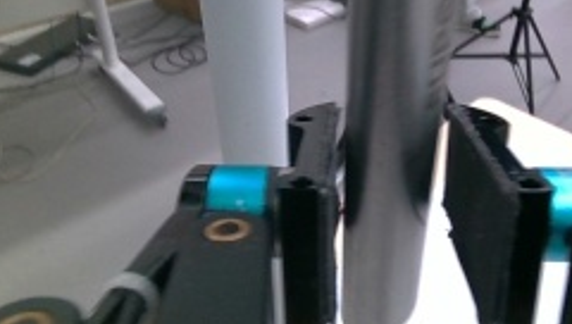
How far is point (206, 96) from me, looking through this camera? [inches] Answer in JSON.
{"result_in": 72.7}
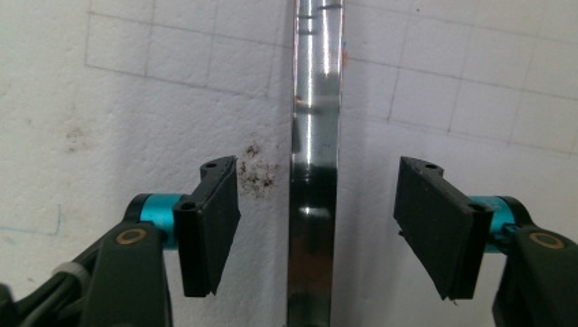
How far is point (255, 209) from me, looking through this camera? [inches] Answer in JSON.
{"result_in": 4.7}
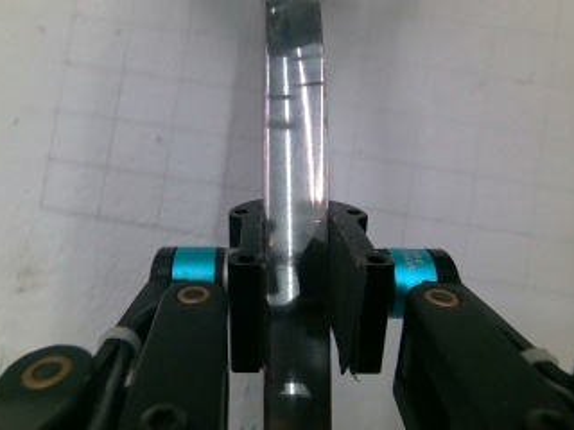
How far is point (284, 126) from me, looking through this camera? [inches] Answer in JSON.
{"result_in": 3.8}
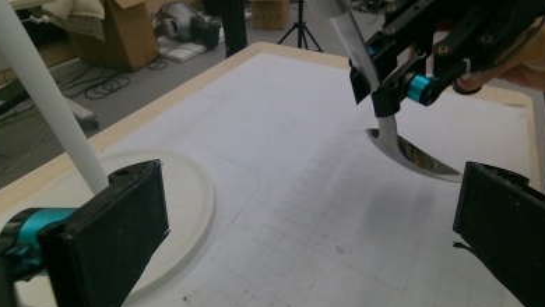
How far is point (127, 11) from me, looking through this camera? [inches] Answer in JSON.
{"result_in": 75.0}
